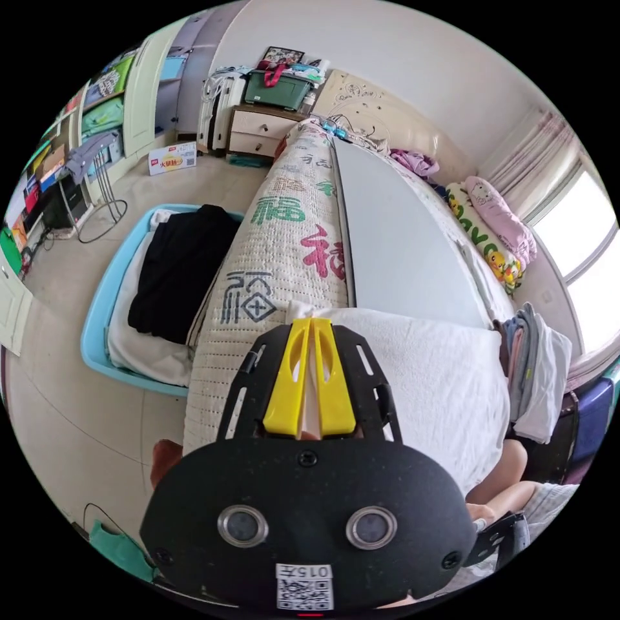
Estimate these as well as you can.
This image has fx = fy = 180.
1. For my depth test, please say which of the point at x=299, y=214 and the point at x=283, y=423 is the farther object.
The point at x=299, y=214
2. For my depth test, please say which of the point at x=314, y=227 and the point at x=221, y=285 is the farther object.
The point at x=314, y=227
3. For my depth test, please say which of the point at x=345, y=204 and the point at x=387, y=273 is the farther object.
The point at x=345, y=204
